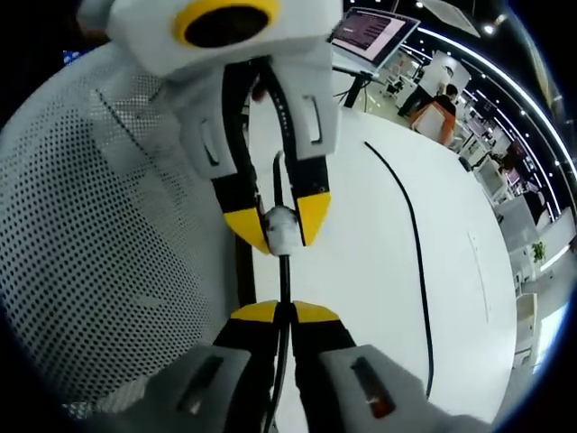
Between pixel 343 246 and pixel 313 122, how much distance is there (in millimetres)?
194

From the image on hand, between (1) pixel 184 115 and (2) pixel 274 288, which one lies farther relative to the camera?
(2) pixel 274 288

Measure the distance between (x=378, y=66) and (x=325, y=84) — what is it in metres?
0.486

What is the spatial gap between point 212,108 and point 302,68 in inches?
1.81

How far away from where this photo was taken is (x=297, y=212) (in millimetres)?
113

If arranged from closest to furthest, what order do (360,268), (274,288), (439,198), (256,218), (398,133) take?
1. (256,218)
2. (274,288)
3. (360,268)
4. (439,198)
5. (398,133)

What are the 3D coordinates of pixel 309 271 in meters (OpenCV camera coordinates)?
(0.024, 0.063, 0.218)

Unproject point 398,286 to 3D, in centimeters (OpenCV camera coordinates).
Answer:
(16.0, 10.0, 23.4)

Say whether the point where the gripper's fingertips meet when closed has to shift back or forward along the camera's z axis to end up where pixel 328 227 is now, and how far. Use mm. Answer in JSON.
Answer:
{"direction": "forward", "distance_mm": 131}

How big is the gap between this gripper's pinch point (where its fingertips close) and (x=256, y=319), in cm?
5.3

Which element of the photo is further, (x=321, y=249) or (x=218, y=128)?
(x=321, y=249)

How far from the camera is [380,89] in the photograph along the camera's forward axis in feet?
11.877

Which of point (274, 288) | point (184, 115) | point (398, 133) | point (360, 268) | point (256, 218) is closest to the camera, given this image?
point (184, 115)

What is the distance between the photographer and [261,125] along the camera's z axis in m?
0.341

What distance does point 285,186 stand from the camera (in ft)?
0.905

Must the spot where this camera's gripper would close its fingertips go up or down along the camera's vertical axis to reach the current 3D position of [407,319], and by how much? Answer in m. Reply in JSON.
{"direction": "down", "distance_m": 0.086}

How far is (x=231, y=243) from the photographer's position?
22.5cm

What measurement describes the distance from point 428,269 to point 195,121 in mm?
375

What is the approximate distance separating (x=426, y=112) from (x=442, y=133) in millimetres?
398

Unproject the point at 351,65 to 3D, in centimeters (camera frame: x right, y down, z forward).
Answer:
(15.8, -39.0, 34.9)

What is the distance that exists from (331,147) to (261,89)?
6.4cm

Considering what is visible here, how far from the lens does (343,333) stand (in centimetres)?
7.0

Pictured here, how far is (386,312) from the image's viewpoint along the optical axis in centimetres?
21.0

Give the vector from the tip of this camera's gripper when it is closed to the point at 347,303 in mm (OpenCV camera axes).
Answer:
(67, 42, 82)

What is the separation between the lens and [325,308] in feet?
0.304

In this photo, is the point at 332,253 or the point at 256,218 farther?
the point at 332,253

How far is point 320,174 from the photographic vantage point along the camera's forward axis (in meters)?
0.099
